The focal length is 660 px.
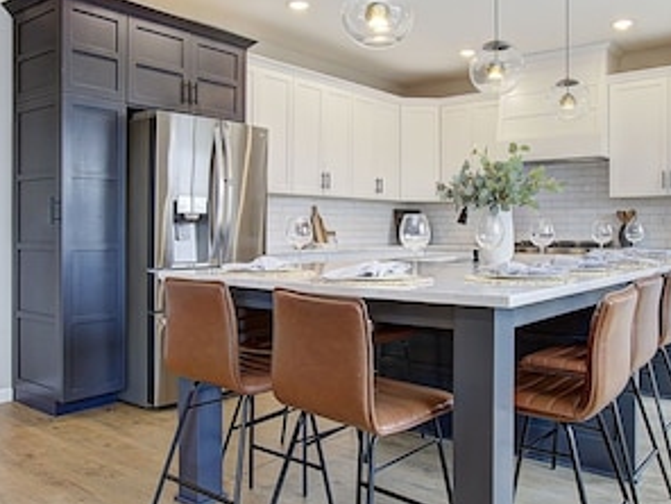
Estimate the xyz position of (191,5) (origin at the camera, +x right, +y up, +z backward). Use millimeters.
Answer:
(-1047, 1806, -4878)

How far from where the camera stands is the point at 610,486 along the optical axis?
2.69 metres

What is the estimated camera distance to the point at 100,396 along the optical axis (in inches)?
157

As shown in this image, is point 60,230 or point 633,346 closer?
point 633,346

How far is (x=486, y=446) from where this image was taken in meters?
1.71

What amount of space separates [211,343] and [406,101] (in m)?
4.98

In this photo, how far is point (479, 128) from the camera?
21.1 feet

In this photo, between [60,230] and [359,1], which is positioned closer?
[359,1]

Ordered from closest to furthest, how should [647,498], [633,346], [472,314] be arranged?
[472,314] < [633,346] < [647,498]

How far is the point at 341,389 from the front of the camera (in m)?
1.74

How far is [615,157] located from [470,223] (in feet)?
5.76

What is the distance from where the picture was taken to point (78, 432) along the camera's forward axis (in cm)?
353

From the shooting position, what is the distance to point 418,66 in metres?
6.67

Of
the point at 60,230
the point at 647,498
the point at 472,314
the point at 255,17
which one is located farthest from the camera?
the point at 255,17

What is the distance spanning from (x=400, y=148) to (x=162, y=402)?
3.66m

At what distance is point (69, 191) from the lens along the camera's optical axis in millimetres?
3799

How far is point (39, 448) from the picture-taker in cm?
326

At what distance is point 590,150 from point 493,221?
11.8ft

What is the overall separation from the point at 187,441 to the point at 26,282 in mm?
2096

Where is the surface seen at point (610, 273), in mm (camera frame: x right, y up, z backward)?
(1025, -79, -2420)

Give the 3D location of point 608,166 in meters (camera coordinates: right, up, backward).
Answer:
(2.45, 0.76, -5.82)

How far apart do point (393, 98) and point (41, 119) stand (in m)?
3.56

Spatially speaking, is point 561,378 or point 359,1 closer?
point 561,378
